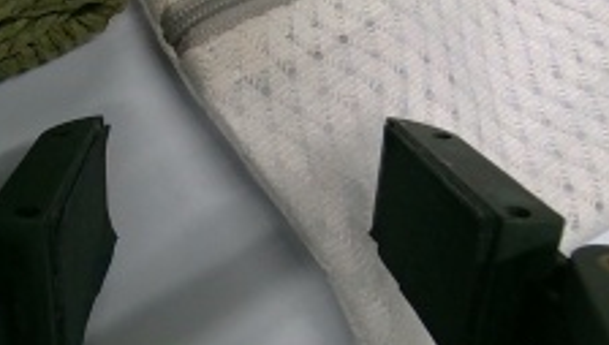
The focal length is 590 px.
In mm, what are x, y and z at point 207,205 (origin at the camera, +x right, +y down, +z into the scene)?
(-19, 6, 115)

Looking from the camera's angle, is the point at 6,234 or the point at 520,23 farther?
the point at 520,23

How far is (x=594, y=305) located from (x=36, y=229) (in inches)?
2.48

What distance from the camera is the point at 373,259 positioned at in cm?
10.7

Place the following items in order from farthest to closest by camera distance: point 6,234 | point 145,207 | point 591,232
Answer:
1. point 591,232
2. point 145,207
3. point 6,234

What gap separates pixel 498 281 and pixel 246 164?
56 mm

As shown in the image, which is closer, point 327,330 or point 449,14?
point 327,330

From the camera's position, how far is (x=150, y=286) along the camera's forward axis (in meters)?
0.108

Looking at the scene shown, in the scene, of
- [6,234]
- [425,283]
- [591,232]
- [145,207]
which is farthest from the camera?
[591,232]

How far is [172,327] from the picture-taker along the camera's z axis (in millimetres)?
107

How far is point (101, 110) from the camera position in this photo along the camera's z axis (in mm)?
112

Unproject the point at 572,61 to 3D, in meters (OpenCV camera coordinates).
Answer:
(0.062, -0.026, 0.150)

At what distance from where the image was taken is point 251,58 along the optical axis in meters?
0.123

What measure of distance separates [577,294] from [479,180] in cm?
1.9

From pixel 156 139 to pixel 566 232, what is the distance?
81 mm

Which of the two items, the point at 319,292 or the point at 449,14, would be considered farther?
the point at 449,14

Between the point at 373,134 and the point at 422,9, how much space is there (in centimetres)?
4.2

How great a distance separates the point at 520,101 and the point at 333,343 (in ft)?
0.230

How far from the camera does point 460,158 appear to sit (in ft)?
0.299

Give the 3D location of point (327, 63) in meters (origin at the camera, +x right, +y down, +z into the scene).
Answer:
(0.004, -0.023, 0.128)

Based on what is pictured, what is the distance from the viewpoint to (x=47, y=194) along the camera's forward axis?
0.236 ft

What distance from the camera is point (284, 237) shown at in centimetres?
11.8

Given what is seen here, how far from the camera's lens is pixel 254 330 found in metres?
0.112
